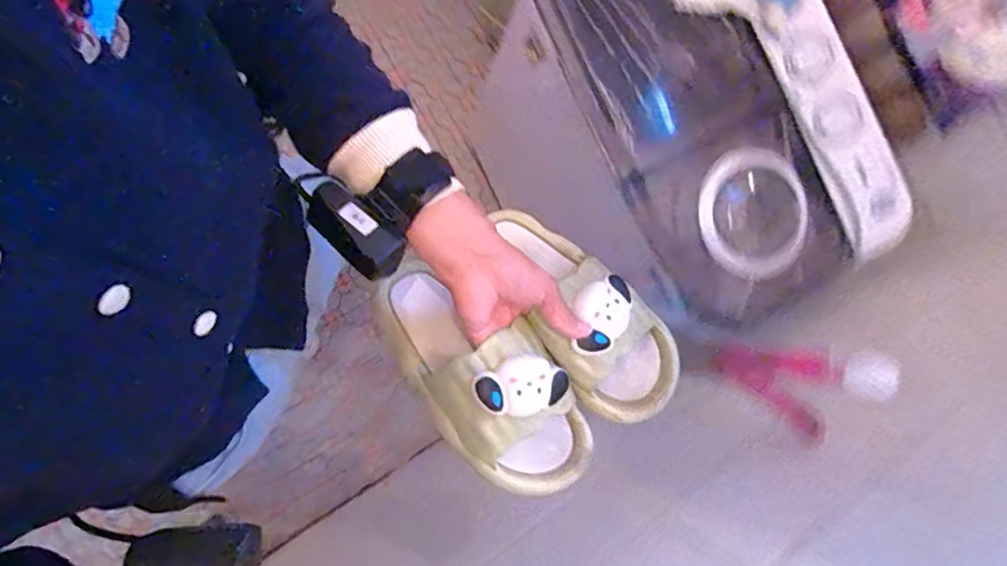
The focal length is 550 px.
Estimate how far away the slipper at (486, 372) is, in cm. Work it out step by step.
Opposite edges: (399, 267), (567, 488)
Actual size parallel to the image plane ≈ 22.9 cm
Size in the image = √((567 - 399)² + (488 - 267)²) = 278 px
Distance from the camera = focal length × actual size / size in the image = 550 × 22.9 / 278 = 45.3 cm
